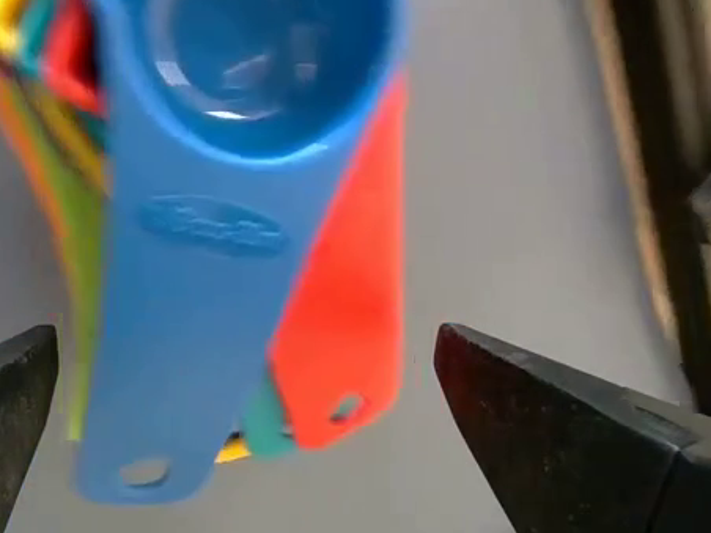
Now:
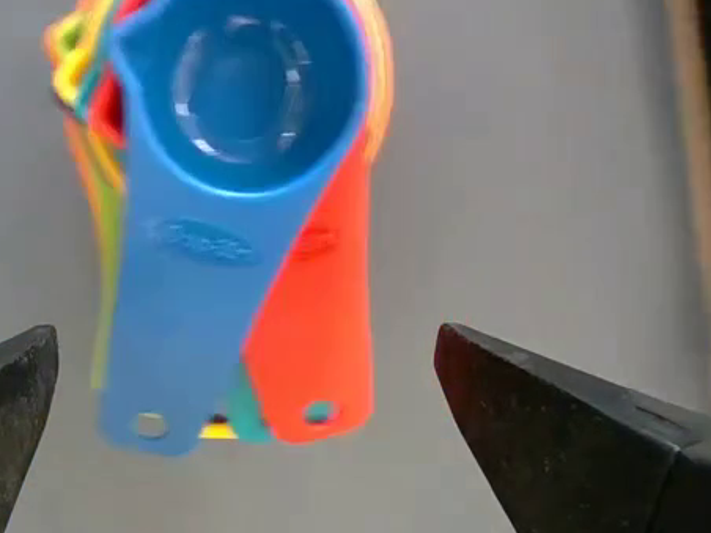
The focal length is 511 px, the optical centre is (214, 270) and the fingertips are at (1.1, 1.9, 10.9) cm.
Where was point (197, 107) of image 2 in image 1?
[184, 46]
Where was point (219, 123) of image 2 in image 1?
[217, 66]
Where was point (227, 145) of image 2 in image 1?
[231, 96]
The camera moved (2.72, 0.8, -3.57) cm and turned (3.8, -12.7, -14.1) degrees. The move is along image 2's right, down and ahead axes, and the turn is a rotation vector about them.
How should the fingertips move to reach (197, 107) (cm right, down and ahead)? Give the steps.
Same point in image 1: (184, 46)
Lens distortion: small
Without the rotation = (184, 46) rotated by (-3.8, 12.7, 14.1) degrees = (348, 94)
Parallax in x = 348 - 197 = 151 px
Pixels from centre = 348 - 214 = 134 px
Depth = (focal length * move right - pixels from centre * move ahead) / parallax = (511 * 2.72 - 134 * (-3.57)) / 151 = (1389.92 - (-478.38)) / 151 = 1868.3 / 151 = 12.4 cm
Right of the camera = (x - centre x) * depth / focal length = (197 - 214) * 12.4 / 511 = -0.4 cm
Down from the camera = (y - centre y) * depth / focal length = (107 - 270) * 12.4 / 511 = -4.0 cm
Offset = (right, down, depth) - fingertips = (-0.4, -4.0, 12.4) - (1.1, 1.9, 10.9) = (-1.5, -5.9, 1.5) cm
If I closed now, would that point be between the fingertips? no
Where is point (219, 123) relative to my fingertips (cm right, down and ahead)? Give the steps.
Same point in image 1: (217, 66)
Lens distortion: small
Without the rotation = (217, 66) rotated by (-3.8, 12.7, 14.1) degrees = (377, 118)
Parallax in x = 377 - 219 = 158 px
Pixels from centre = 377 - 214 = 163 px
Depth = (focal length * move right - pixels from centre * move ahead) / parallax = (511 * 2.72 - 163 * (-3.57)) / 158 = (1389.92 - (-581.91)) / 158 = 1971.83 / 158 = 12.5 cm
Right of the camera = (x - centre x) * depth / focal length = (219 - 214) * 12.5 / 511 = 0.1 cm
Down from the camera = (y - centre y) * depth / focal length = (123 - 270) * 12.5 / 511 = -3.6 cm
Offset = (right, down, depth) - fingertips = (0.1, -3.6, 12.5) - (1.1, 1.9, 10.9) = (-1.0, -5.5, 1.6) cm
If I closed now, would that point be between the fingertips? no
